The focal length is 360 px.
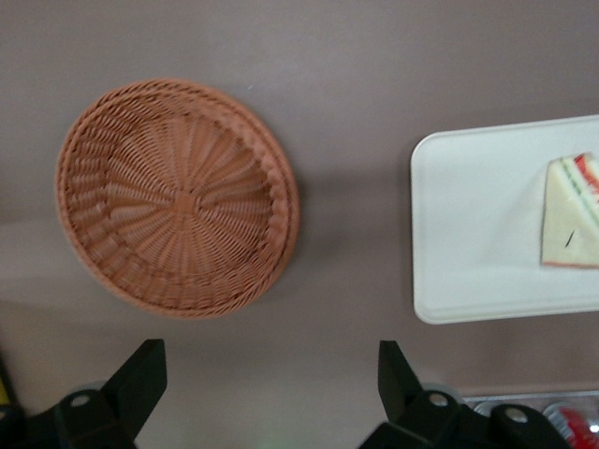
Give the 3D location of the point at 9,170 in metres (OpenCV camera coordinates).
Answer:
(-0.388, -0.078, 0.479)

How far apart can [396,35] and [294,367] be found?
1.564 ft

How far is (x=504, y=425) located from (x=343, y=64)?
41.5 cm

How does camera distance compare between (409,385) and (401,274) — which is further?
(401,274)

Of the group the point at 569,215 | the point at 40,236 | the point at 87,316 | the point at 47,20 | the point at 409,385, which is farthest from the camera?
the point at 87,316

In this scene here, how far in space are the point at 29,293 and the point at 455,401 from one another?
2.049 ft

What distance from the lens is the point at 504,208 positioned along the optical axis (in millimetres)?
473

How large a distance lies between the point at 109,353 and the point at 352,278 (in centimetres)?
39.6

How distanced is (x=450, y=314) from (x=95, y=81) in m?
0.562

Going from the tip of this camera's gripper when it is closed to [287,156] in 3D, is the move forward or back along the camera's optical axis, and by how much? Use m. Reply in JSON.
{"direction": "forward", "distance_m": 0.298}

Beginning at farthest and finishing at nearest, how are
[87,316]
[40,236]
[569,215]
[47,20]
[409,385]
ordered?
1. [87,316]
2. [40,236]
3. [569,215]
4. [47,20]
5. [409,385]

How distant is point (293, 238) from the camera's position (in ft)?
1.428

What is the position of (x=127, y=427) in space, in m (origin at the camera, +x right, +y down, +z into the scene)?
(-0.056, 0.064, 0.116)

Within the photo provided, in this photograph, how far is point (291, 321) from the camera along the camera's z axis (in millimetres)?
536

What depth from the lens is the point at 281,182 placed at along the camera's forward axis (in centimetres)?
42.1

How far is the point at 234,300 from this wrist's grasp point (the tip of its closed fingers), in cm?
31.6

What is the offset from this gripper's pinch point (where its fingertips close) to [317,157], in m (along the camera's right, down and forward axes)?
(0.032, -0.144, 0.297)

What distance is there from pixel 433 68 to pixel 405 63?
0.111ft

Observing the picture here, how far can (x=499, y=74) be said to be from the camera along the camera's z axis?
42.5cm

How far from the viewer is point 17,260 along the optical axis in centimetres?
51.9

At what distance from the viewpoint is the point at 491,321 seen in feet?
1.726

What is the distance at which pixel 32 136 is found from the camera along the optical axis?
1.523 feet

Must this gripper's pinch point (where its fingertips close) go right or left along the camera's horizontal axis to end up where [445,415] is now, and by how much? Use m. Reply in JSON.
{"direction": "right", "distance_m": 0.051}

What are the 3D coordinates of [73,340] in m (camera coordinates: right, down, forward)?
(-0.354, 0.172, 0.559)

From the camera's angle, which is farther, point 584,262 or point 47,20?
point 584,262

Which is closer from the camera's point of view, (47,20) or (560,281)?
(47,20)

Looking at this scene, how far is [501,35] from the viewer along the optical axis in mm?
413
